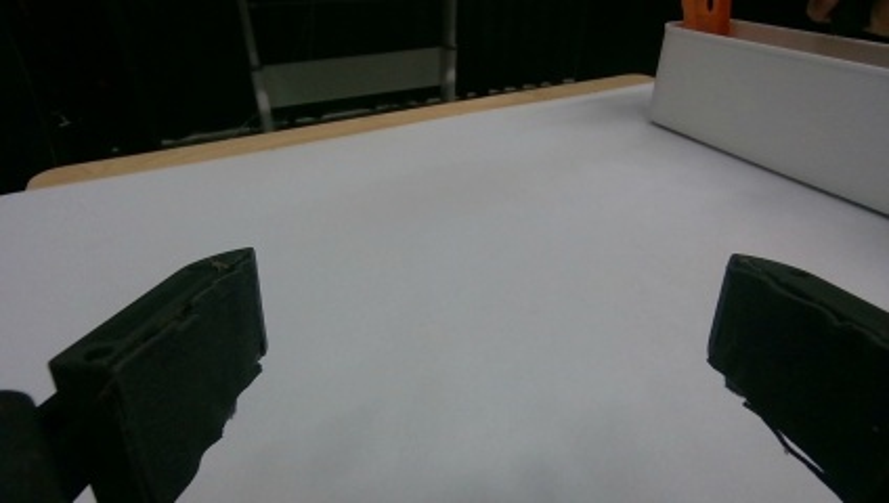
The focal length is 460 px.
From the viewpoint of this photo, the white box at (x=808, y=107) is 35cm away.
